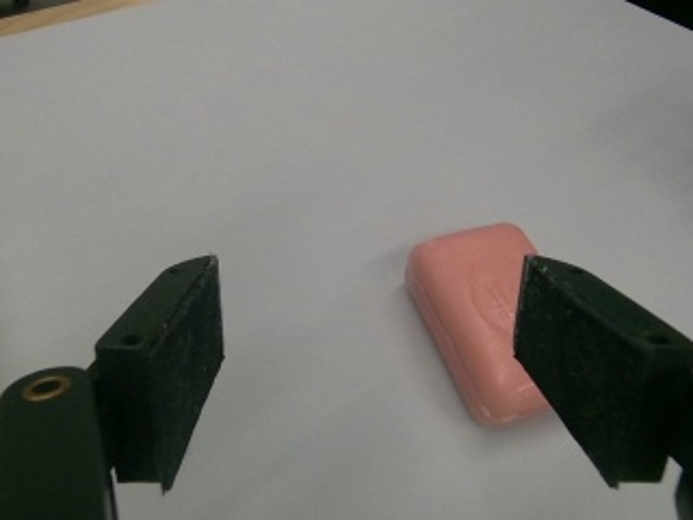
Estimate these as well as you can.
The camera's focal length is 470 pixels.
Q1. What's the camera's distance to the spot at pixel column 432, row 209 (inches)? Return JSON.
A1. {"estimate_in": 9.8}

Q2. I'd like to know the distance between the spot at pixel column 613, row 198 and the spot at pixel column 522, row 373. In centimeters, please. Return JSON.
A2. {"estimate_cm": 15.0}

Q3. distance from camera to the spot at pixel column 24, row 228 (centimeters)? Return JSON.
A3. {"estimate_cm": 21.6}

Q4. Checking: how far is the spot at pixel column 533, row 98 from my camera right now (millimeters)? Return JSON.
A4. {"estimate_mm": 318}

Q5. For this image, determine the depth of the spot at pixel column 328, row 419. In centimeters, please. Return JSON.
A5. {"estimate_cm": 17.8}

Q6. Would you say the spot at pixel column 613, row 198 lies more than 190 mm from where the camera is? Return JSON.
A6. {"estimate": true}

